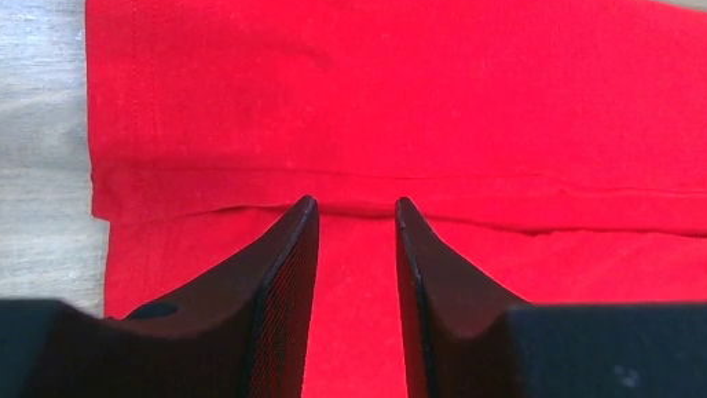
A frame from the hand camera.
What's the approach-axis offset to the red t-shirt at x=413, y=79 from the fingertips? Give it in cm. Return JSON. Answer: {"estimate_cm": 8.4}
Does reaching the red t-shirt at x=413, y=79 mean moving the hand left or right? Return JSON. Answer: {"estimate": "right"}
